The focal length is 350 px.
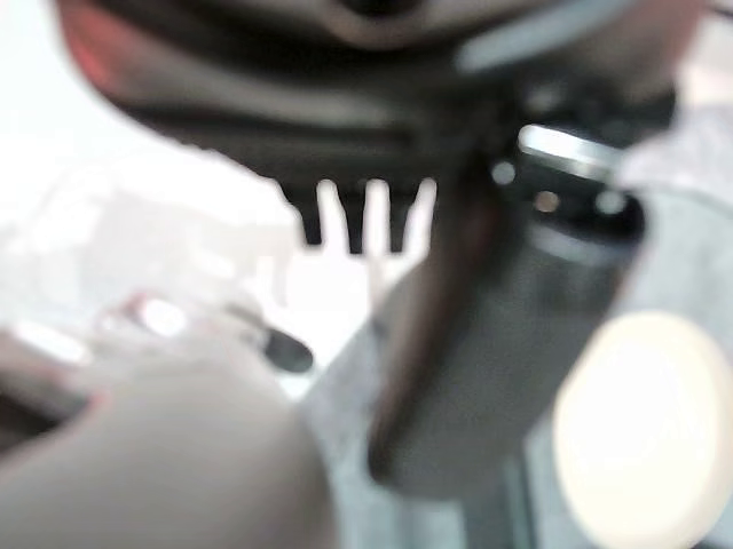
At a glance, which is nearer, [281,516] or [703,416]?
[281,516]

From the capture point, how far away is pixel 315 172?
0.221 ft

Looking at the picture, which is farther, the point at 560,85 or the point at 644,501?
the point at 644,501

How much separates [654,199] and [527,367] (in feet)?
0.95

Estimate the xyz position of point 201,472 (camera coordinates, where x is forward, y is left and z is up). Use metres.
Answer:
(0.107, 0.056, -0.057)

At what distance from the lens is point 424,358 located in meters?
0.07

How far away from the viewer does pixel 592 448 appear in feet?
0.75

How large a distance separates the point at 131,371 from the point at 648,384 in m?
0.32

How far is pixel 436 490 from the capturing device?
103mm

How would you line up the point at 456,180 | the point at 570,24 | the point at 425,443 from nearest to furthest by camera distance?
the point at 570,24 → the point at 456,180 → the point at 425,443

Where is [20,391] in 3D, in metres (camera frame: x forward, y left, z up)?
(0.128, 0.137, -0.039)

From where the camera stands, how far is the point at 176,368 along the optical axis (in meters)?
0.15

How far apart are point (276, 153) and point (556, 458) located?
0.24 m

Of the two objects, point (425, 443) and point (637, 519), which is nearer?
point (425, 443)

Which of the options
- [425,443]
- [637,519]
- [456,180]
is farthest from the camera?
[637,519]

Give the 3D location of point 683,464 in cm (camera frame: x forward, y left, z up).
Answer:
(25.4, -22.2, -13.1)

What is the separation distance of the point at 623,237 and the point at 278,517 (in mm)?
121

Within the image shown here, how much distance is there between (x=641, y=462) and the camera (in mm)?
242

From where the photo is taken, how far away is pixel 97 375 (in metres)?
0.15

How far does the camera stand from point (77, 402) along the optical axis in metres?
0.13

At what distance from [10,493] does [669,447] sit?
0.35 m

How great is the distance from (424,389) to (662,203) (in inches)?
11.73

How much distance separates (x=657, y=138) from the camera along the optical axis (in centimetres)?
4.8
